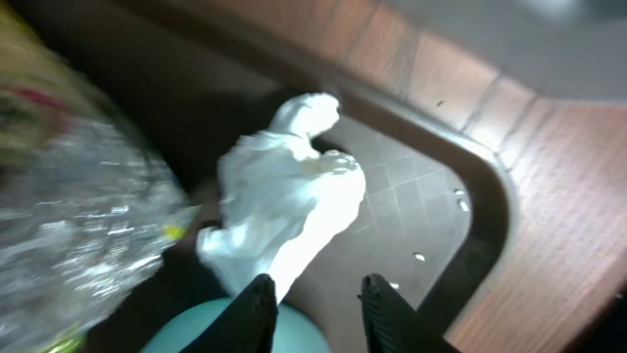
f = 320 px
> How far is pixel column 516, row 87 from me, looking through this camera, in centimetres?
Close to 14.2 cm.
> How far is pixel column 379, row 165 from me, looking through this camera, in centimetres?
Close to 14.6 cm.
> How far is pixel column 393, row 220 from me, looking through this camera, in centimetres?
Close to 15.6 cm.
> How far is pixel column 75, row 46 from me, looking through this camera, in centimetres?
Close to 12.2 cm.
> How far is pixel column 532, row 269 from me, looking through this camera, in centimetres?
Close to 17.6 cm.
> How far is pixel column 440, row 240 from me, looking through this camera, in centimetres?
Close to 16.2 cm.
> How far does pixel column 24, row 144 sit from pixel column 516, row 87, in centimetres?
18.7 cm or so.
> What's the distance from my viewpoint to pixel column 24, row 144, in centimetres?
The depth is 9.5 cm.
